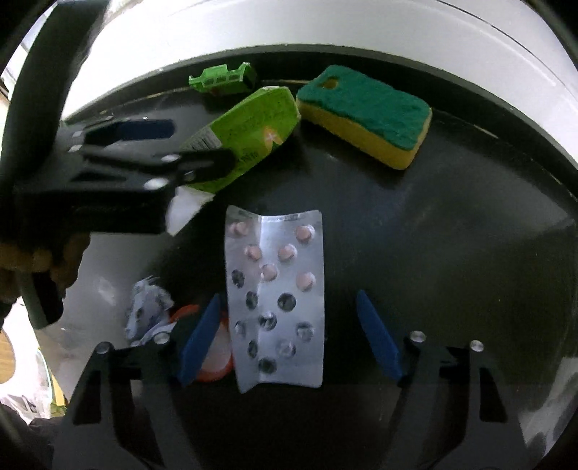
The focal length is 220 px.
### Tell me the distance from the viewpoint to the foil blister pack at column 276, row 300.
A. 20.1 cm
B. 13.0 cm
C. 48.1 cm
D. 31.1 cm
B

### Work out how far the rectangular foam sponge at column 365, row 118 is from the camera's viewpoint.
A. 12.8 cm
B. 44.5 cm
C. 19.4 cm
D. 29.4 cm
A

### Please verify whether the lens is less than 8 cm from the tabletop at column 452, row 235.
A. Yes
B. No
B

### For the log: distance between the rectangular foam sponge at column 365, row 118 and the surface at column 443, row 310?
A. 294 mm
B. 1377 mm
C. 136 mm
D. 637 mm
C

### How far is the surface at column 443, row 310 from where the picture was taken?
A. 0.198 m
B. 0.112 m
B

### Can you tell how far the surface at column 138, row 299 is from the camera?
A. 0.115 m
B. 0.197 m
A

